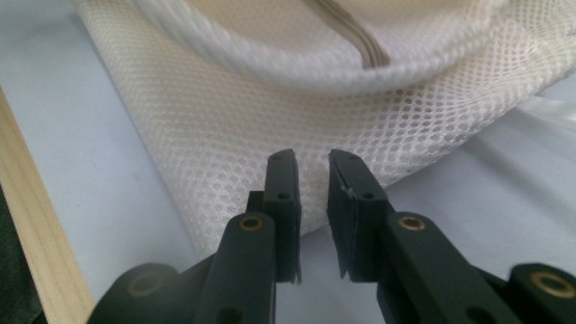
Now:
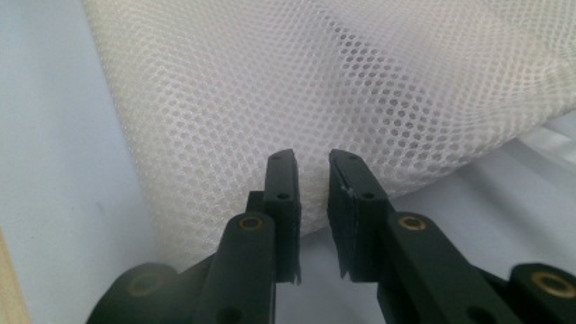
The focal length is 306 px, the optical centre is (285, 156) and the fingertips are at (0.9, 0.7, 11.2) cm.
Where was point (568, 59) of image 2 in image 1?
[546, 38]
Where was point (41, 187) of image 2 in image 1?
[82, 163]
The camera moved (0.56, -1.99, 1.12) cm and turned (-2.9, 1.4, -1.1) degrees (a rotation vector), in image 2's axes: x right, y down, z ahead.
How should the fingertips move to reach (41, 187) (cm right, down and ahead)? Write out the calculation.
Match in image 1: (82, 163)
Lens distortion: small
With the camera's turn undone = (82, 163) rotated by (2.9, -1.4, 1.1) degrees = (71, 143)
Disparity in y = 143 − 187 = -44 px
Pixels from centre = 143 − 156 = -13 px
Depth = (focal length × move down − pixels from centre × move ahead) ÷ disparity = (306 × (-1.99) − (-13) × 1.12) ÷ (-44) = (-608.94 − (-14.56)) ÷ (-44) = -594.38 ÷ (-44) = 13.5 cm
Right of the camera = (x − centre x) × depth ÷ focal length = (41 − 285) × 13.5 ÷ 306 = -10.8 cm
Down from the camera = (y − centre y) × depth ÷ focal length = (187 − 156) × 13.5 ÷ 306 = 1.4 cm
From the fingertips = (right, down, depth) − fingertips = (-10.8, 1.4, 13.5) − (0.9, 0.7, 11.2) = (-11.7, 0.7, 2.3) cm
Is that point where the fingertips would close? no
